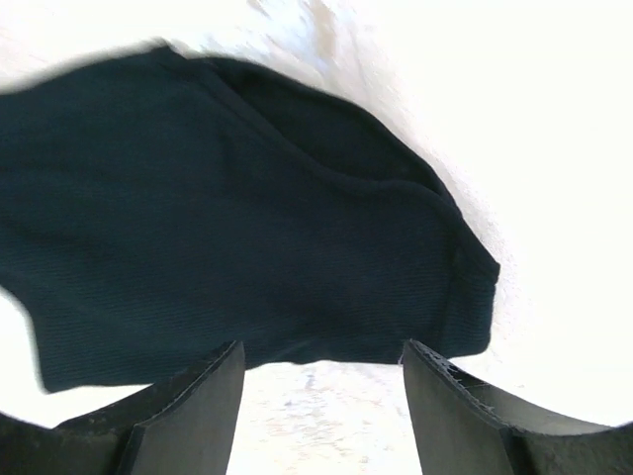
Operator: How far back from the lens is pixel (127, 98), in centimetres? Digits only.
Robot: 17.1
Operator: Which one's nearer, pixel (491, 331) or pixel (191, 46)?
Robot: pixel (191, 46)
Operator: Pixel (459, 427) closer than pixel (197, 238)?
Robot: Yes
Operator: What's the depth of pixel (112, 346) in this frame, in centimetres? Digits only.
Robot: 20.2
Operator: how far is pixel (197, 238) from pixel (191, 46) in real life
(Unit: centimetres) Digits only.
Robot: 7.8
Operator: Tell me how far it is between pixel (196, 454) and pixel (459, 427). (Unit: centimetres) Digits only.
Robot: 5.4
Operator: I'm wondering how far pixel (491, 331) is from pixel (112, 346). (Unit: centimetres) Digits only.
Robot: 18.2
